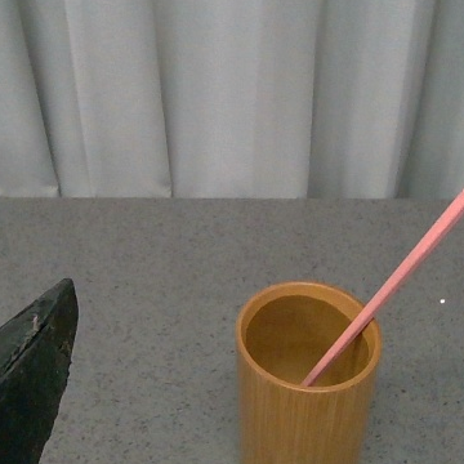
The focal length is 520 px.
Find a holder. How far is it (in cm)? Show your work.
Pixel: (302, 429)
Opposite edges: (239, 381), (374, 381)
Apparent span = 374 - 239 = 135 px
True span ≈ 7.1 cm
Depth = focal length × true span / apparent span = 520 × 7.1 / 135 = 27.3 cm
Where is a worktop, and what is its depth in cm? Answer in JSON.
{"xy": [80, 248], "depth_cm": 55.1}
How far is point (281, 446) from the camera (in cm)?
27.8
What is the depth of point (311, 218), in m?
0.601
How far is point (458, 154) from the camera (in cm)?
64.8
